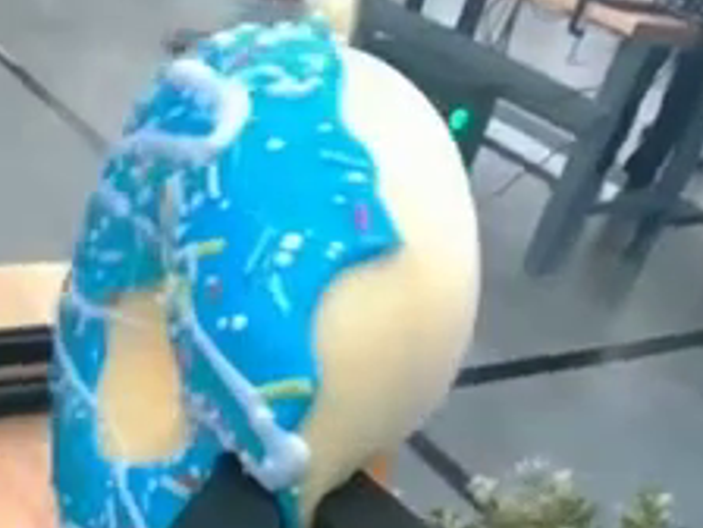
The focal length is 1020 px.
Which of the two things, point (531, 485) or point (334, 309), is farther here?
point (531, 485)

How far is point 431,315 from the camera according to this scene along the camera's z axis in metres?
0.109

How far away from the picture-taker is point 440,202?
0.112 meters

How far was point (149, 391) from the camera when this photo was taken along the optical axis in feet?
0.378

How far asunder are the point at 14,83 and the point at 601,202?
229.8 centimetres

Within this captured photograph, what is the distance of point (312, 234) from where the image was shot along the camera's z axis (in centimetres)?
10.5

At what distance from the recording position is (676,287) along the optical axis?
3769 mm

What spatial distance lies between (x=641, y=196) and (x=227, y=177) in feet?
14.267

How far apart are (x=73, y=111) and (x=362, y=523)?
11.284ft

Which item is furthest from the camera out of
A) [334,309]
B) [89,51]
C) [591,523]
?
[89,51]

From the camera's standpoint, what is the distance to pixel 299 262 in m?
0.104

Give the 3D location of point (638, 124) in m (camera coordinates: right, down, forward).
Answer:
(1.084, -0.528, 4.257)

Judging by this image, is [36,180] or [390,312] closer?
[390,312]

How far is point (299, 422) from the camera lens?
10.1 cm

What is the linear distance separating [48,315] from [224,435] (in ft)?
2.300

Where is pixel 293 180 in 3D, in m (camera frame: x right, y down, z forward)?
(-0.006, -0.009, 0.108)

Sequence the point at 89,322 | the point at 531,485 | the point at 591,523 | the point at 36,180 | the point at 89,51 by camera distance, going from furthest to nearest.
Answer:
the point at 89,51 → the point at 36,180 → the point at 531,485 → the point at 591,523 → the point at 89,322

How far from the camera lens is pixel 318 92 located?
0.374 feet

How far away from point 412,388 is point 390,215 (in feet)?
0.059

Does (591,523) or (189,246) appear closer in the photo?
(189,246)

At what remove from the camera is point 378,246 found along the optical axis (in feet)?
0.348

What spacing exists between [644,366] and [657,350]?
0.129m

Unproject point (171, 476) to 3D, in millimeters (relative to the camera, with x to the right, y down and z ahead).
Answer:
(-20, 23, 108)
